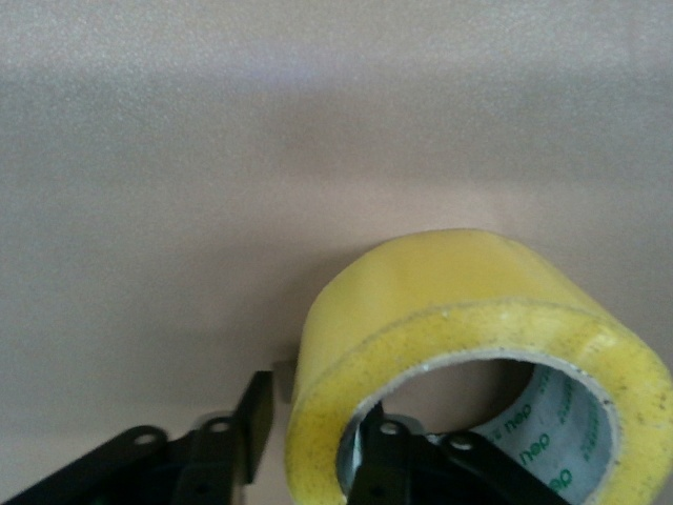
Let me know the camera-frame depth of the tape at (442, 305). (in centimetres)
Roughly 9.7 centimetres

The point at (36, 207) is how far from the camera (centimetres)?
Roughly 13.4 centimetres

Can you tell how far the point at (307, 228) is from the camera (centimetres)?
Roughly 13.6 centimetres

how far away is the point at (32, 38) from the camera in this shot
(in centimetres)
Roughly 11.4 centimetres

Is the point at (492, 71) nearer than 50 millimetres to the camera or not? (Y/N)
N

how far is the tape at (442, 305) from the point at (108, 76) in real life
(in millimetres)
Roughly 114 millimetres

